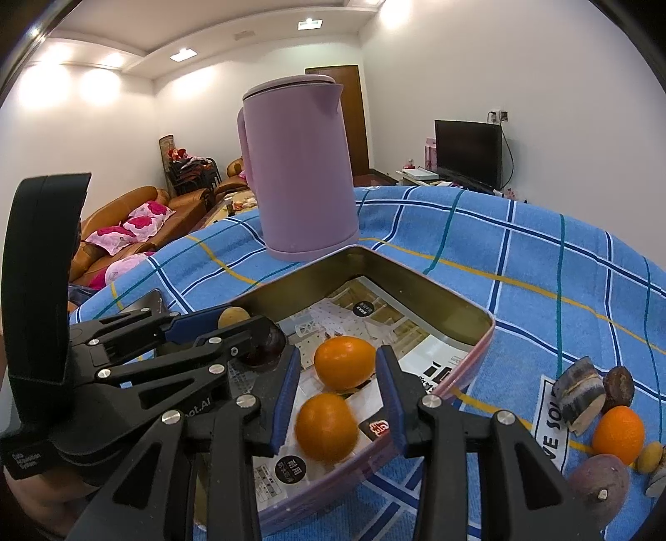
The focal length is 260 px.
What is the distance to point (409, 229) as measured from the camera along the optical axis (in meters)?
0.330

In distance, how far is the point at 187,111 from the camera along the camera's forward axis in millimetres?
2931

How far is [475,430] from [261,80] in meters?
4.586

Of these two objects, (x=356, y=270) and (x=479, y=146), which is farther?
(x=479, y=146)

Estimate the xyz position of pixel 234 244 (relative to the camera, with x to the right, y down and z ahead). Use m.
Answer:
(-0.154, -0.064, 0.362)

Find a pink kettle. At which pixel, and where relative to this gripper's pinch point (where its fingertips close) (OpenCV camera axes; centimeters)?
(300,166), offset (-4.1, -17.1, 13.1)

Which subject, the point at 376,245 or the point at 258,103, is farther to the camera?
the point at 376,245

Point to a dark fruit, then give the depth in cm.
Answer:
(266, 347), 17.2 cm

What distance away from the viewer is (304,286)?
0.226m

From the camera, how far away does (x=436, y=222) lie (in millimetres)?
308

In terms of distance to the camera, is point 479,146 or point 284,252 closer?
point 284,252

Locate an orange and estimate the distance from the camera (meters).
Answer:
[327, 428], 0.111 meters

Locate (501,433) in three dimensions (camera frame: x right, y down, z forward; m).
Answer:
(0.047, 0.042, 0.053)

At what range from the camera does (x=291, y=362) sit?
103mm

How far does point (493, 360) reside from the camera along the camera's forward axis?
0.534ft

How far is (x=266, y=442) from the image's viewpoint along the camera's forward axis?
0.201 feet

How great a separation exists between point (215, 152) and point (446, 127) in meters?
3.527

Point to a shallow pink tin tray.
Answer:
(478, 316)

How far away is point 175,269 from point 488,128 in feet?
5.844

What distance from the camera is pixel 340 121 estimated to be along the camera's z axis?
26.0 cm

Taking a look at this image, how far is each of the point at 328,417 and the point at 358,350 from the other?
5.0 cm
